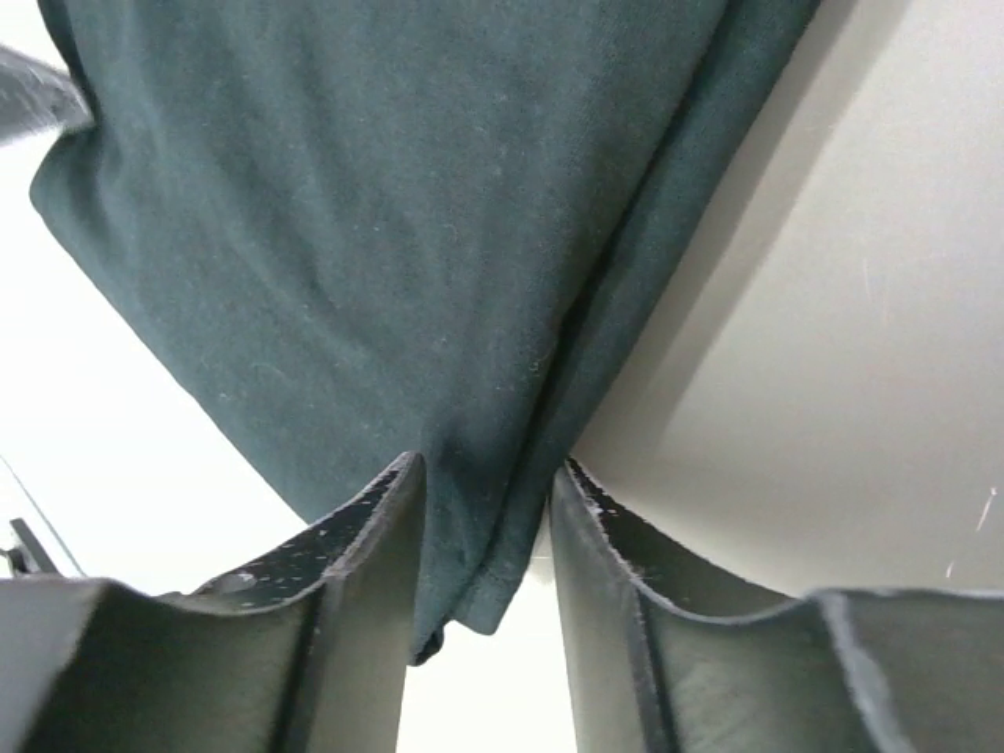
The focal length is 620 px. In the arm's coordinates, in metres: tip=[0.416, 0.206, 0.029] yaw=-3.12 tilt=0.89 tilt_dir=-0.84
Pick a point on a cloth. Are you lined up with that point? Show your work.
Cloth: pixel (392, 228)
Going straight down, the gripper lands at: (486, 465)
Offset right in the image ≈ -0.017 m
Offset up in the image ≈ 0.055 m
Image right, in the arm's axes = (cos(yaw), sin(yaw)) = (cos(-3.12), sin(-3.12)) = (-1.000, -0.022)
Image up, in the arm's axes = (-sin(yaw), cos(yaw)) = (0.022, -1.000)
Move = offset right * image right + offset up * image up = -0.017 * (-1.000, -0.022) + 0.055 * (0.022, -1.000) = (0.018, -0.055) m
New position = tip + move = (0.416, 0.206) + (0.018, -0.055) = (0.434, 0.151) m
Distance to move = sqrt(0.018^2 + (-0.055)^2) = 0.058 m
Lined up (within 0.02 m)? 0.058 >= 0.02, so no
